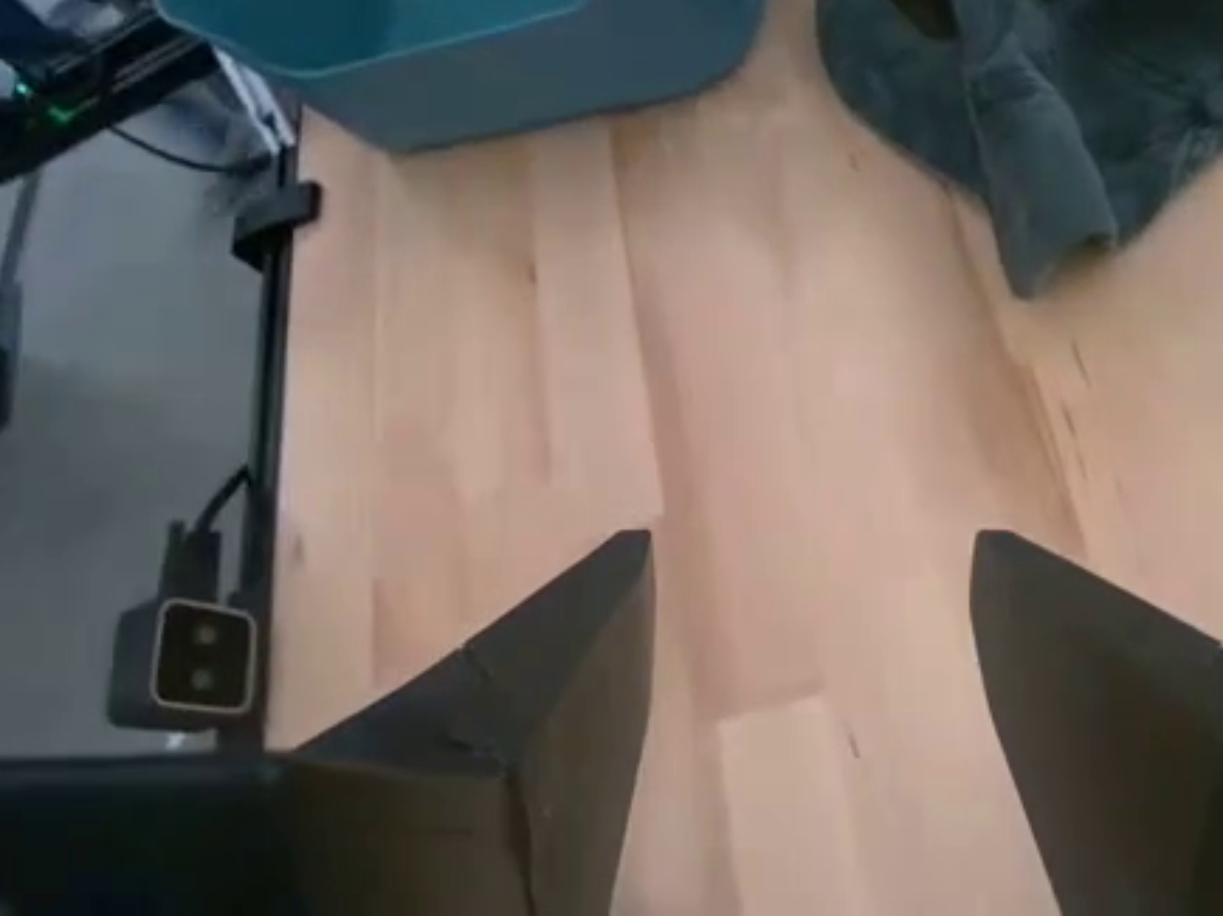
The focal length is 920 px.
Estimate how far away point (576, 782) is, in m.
0.070
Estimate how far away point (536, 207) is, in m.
0.444
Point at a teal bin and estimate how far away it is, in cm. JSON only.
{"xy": [534, 23], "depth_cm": 38.1}
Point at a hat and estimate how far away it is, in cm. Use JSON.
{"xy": [1153, 15], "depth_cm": 33.5}
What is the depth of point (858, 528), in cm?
32.0
